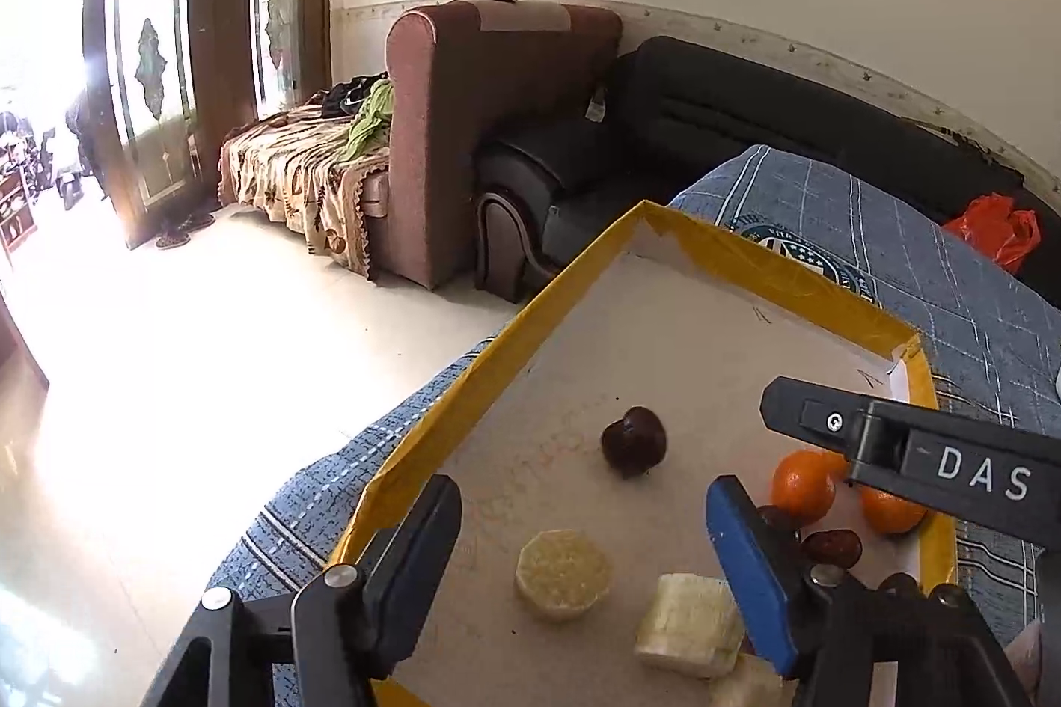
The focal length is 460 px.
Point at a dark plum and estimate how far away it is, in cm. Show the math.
Position in the image: (634, 442)
Edges: (608, 465), (661, 423)
Size in pixels = √((661 - 608)² + (465 - 423)²) = 68 px
True size ≈ 2.9 cm
Distance = focal length · true size / size in pixels = 460 · 2.9 / 68 = 19.6 cm
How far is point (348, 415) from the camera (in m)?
1.105
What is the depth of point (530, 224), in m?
1.279
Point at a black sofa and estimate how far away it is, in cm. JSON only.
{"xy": [737, 113], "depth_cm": 132.3}
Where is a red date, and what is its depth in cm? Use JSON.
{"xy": [832, 548], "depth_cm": 16.8}
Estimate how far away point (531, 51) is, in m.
1.153
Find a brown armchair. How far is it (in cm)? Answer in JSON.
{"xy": [482, 113], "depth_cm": 115.9}
